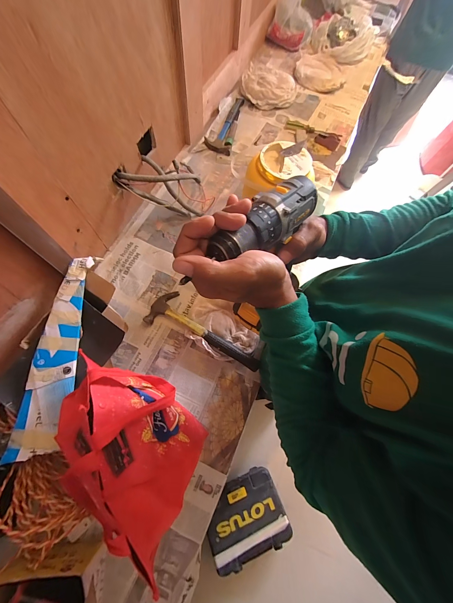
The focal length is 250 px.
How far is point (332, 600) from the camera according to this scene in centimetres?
150.9

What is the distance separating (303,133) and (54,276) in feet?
2.912

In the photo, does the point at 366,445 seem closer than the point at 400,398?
No

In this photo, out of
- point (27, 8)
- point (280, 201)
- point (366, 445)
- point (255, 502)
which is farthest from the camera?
point (255, 502)

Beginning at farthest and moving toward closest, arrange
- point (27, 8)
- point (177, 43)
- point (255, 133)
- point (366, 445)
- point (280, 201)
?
point (255, 133) > point (177, 43) > point (27, 8) > point (280, 201) > point (366, 445)

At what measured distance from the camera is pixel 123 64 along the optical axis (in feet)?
1.602

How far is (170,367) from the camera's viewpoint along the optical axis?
0.576 m

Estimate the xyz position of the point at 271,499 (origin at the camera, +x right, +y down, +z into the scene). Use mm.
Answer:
(188, 817, 1012)

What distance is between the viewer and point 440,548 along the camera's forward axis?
13.4 centimetres

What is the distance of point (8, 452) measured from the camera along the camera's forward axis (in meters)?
0.407

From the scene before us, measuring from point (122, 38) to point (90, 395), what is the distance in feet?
2.112

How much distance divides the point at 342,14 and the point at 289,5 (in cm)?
24.2

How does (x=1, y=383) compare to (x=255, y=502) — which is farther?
(x=255, y=502)

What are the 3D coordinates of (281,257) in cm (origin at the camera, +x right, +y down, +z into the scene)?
(7.2, -5.8, 32.2)

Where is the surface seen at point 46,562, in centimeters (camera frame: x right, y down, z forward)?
(-28.7, 41.6, 39.0)

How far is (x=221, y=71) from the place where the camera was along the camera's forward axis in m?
0.833

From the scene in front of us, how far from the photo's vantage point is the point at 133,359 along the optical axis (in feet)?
1.892

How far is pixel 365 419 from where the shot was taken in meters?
0.205

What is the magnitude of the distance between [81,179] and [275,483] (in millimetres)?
1280

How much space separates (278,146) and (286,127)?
1.348ft

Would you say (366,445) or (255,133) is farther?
(255,133)

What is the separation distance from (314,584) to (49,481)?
6.871 ft

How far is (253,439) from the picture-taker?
4.005 feet
